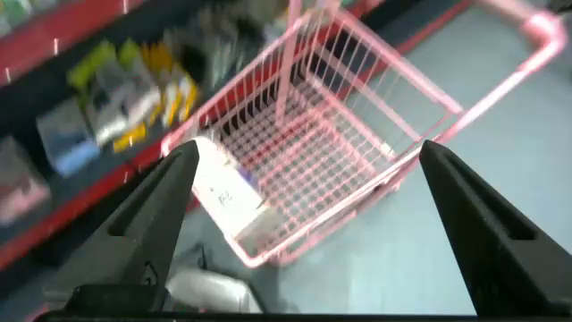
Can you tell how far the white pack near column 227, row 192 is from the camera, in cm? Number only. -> 52.0
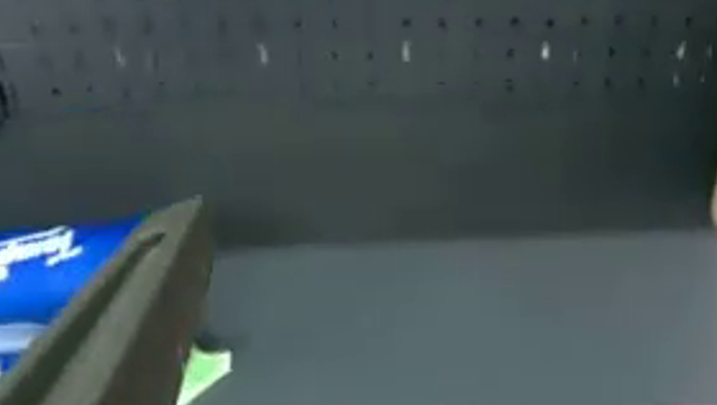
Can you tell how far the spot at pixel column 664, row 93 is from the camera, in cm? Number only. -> 61.1
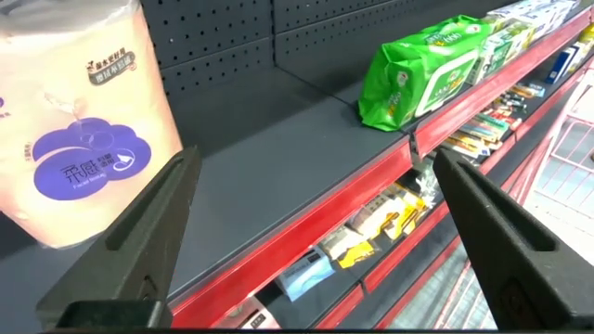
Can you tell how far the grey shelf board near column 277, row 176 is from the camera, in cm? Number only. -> 35.5
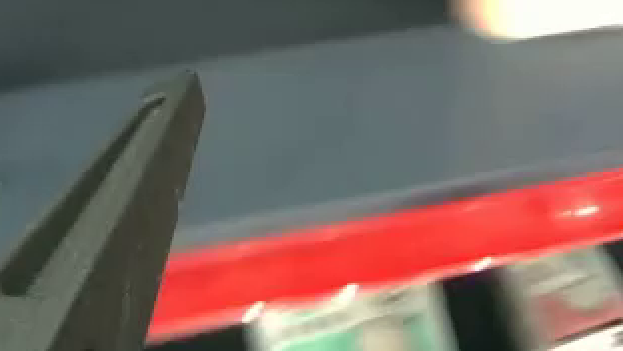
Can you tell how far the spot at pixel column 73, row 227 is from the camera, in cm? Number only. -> 9.6
